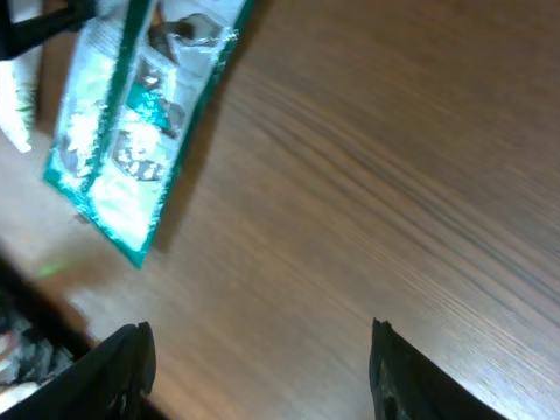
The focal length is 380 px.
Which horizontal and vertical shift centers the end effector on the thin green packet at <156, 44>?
Left by 6.6 cm, up by 6.6 cm
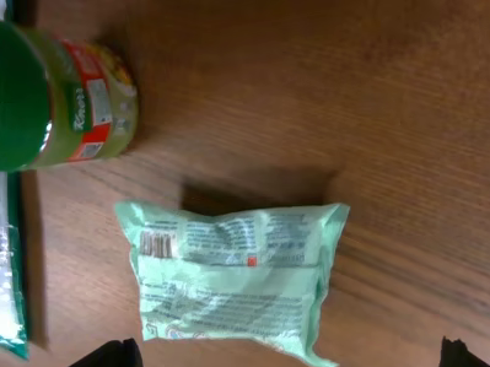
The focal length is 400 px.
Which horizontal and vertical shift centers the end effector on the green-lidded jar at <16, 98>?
Left by 10.6 cm, up by 4.9 cm
